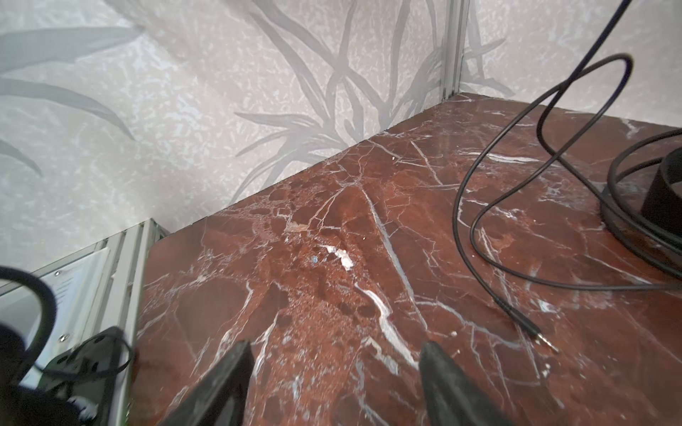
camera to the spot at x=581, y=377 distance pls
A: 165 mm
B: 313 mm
A: 165 mm
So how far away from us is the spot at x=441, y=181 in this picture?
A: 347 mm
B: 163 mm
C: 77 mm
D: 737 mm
A: 347 mm
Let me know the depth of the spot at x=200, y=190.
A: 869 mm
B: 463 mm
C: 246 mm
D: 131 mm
B: 463 mm
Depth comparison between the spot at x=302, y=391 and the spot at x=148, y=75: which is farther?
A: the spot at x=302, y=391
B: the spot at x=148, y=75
B: the spot at x=148, y=75
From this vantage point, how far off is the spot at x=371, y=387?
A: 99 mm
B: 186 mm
B: 186 mm
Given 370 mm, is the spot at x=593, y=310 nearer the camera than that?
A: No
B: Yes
B: Yes
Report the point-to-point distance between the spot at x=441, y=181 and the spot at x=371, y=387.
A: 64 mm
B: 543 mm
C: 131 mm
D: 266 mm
D: 266 mm
